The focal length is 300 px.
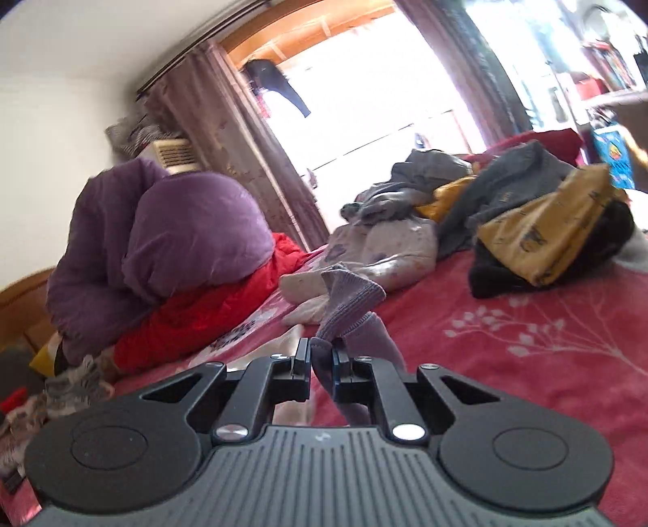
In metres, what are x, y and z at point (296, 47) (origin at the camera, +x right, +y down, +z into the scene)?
(-0.277, -2.637, 2.777)

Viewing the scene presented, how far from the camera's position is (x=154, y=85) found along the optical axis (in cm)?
205.0

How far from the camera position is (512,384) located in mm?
187

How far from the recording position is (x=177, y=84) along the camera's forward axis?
204.0 cm

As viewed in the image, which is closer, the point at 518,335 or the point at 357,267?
the point at 518,335

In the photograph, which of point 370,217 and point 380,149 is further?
point 380,149

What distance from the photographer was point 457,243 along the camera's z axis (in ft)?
1.528

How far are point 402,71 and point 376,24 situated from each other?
70.5 centimetres

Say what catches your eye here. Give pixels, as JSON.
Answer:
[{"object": "window", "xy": [364, 113]}]

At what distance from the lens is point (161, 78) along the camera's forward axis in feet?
6.707

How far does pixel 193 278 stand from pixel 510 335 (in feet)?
2.258

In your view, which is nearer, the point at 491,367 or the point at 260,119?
the point at 491,367

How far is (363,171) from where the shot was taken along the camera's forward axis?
3.287 metres

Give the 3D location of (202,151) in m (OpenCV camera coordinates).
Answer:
(-0.967, -1.007, 2.201)

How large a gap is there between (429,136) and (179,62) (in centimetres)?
270.6

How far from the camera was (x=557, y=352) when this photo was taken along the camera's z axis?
18.2cm

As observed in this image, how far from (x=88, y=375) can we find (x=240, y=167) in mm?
1939

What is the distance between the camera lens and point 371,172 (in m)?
3.277
